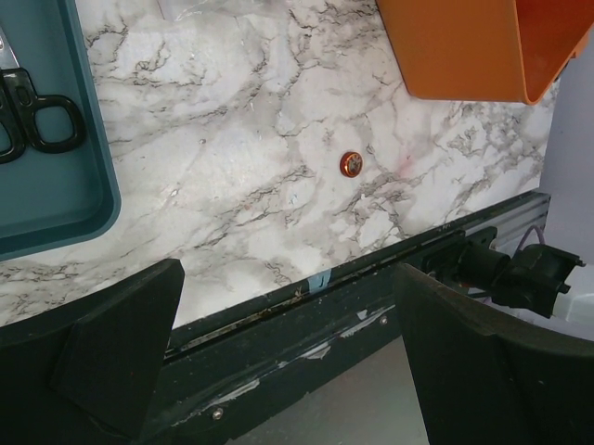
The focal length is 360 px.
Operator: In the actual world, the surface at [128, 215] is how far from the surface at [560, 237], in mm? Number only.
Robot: 802
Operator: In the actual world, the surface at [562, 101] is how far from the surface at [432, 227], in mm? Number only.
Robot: 407
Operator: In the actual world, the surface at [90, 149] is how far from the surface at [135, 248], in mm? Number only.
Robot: 76
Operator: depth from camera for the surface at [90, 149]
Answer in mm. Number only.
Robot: 229
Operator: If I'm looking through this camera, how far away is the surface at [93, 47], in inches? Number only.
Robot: 8.6
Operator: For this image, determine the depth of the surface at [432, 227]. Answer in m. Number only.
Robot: 0.503
